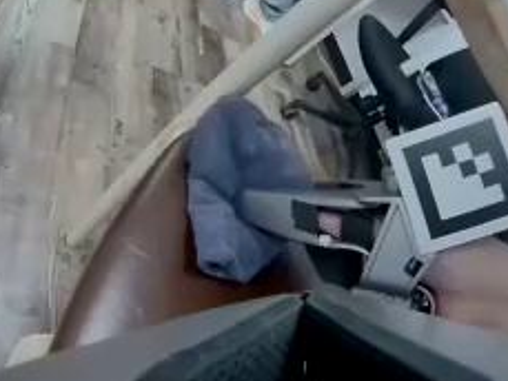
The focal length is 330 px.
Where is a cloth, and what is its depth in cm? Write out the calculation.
Pixel: (231, 180)
Endpoints: (249, 100), (249, 282)
Span in pixels = 282 - 100 = 182 px
True span ≈ 14.7 cm
Depth = focal length × true span / span in pixels = 330 × 14.7 / 182 = 26.7 cm
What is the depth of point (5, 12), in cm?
56.7
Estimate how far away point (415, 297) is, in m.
0.185
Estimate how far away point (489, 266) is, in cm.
17.5
